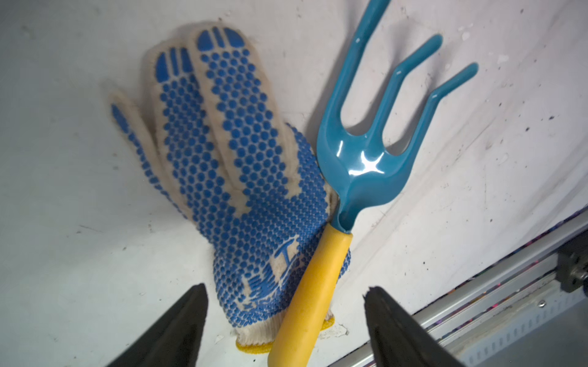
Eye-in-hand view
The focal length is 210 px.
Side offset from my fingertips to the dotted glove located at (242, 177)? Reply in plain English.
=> Seen from the wrist camera, the dotted glove located at (242, 177) is offset from the fingertips by 2.0 cm left.
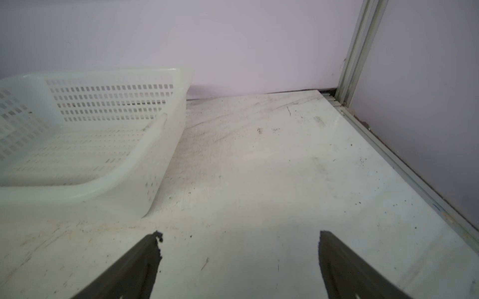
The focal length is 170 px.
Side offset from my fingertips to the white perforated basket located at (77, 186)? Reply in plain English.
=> Seen from the wrist camera, the white perforated basket located at (77, 186) is offset from the fingertips by 11.3 cm left.
